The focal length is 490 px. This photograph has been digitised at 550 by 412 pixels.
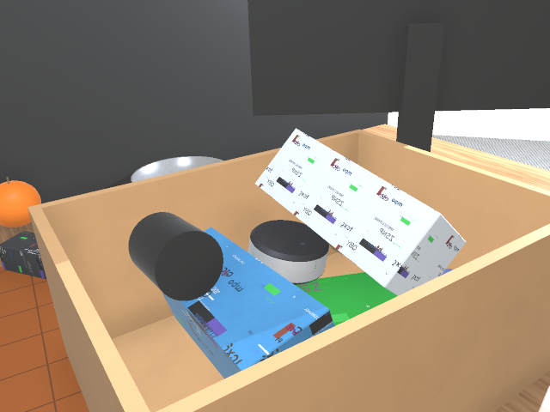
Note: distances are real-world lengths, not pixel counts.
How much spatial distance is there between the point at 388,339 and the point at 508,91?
0.686 metres

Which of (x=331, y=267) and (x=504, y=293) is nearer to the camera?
(x=504, y=293)

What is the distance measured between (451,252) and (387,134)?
0.821m

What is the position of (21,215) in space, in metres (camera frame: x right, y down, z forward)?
(-0.394, 0.014, 0.762)

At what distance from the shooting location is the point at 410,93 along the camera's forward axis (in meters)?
0.813

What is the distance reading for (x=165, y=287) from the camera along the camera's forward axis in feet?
1.205

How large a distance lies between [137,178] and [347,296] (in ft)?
1.756

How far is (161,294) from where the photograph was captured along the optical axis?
1.798ft

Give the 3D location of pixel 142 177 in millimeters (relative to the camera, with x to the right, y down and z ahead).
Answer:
(-245, -53, 908)

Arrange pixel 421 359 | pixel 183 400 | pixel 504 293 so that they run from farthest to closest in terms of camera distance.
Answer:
pixel 504 293 > pixel 421 359 > pixel 183 400

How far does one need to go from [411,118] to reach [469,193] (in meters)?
0.350

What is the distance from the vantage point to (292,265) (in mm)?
488

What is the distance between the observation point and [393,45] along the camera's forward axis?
31.75 inches

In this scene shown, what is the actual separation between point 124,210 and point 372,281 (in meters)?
0.263

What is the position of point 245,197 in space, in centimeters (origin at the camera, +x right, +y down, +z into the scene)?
(-3.4, -0.9, 56.5)

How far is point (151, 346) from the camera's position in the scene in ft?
1.704

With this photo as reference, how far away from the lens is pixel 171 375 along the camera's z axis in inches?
18.91

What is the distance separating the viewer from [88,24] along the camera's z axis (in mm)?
804

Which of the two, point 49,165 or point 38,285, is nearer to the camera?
point 38,285

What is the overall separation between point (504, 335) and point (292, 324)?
7.16 inches

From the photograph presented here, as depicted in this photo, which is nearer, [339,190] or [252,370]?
[252,370]

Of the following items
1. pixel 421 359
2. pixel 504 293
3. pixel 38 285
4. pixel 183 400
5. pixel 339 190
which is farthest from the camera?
pixel 38 285

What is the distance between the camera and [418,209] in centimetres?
38.5
